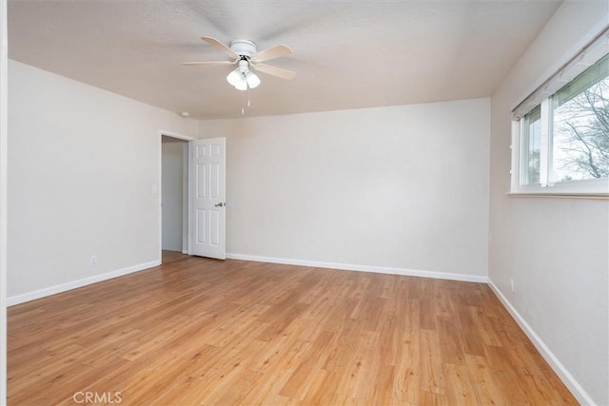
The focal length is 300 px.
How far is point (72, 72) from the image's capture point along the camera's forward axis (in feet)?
10.8

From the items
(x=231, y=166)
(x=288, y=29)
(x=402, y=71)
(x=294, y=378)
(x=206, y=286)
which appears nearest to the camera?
(x=294, y=378)

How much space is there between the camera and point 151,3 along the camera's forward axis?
6.75ft

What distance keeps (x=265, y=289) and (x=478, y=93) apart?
3.63 meters

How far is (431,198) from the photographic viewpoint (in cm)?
424

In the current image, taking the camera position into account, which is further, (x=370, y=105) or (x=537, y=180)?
(x=370, y=105)

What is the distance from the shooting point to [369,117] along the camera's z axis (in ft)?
14.8

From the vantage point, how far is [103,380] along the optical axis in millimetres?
1872

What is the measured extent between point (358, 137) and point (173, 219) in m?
4.02

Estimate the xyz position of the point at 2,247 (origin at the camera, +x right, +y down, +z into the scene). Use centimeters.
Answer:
(-105, 16, 105)

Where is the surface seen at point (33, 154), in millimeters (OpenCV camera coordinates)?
(-2874, -515, 3195)

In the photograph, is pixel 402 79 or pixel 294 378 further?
pixel 402 79

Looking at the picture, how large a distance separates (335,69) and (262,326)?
2613mm

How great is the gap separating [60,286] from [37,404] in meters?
2.24

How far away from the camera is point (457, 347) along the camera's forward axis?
7.58ft

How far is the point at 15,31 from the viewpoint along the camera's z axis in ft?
7.95

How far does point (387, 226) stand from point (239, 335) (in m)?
2.74

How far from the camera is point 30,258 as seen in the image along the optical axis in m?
3.18

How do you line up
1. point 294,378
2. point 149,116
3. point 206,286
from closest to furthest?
point 294,378, point 206,286, point 149,116

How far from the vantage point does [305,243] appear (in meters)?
4.92

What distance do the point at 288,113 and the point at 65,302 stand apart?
379cm

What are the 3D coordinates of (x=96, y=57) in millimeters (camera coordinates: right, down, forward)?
(-2004, -1403, 2900)

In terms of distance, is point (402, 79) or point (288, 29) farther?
point (402, 79)
